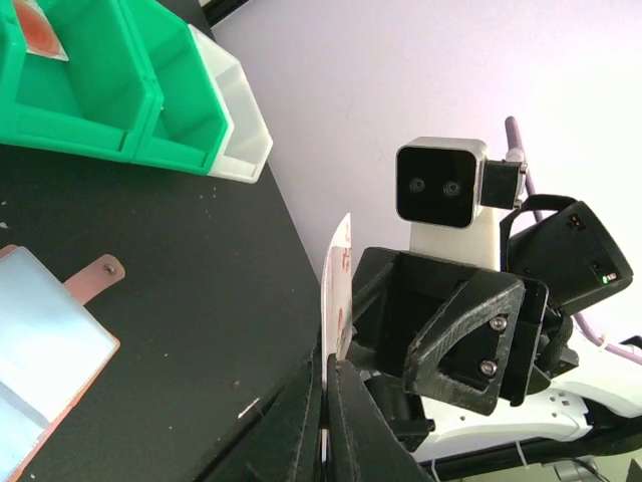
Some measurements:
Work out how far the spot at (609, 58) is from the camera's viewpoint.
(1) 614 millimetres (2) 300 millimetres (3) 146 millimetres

(1)

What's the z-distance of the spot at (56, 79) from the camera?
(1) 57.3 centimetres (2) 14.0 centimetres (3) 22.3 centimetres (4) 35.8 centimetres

(4)

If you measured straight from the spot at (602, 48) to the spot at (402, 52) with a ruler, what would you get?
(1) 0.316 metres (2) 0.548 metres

(1)

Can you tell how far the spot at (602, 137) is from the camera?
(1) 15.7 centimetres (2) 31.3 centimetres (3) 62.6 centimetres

(3)

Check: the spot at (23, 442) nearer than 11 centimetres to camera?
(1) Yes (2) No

(2)

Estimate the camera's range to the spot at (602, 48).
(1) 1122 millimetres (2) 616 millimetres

(2)

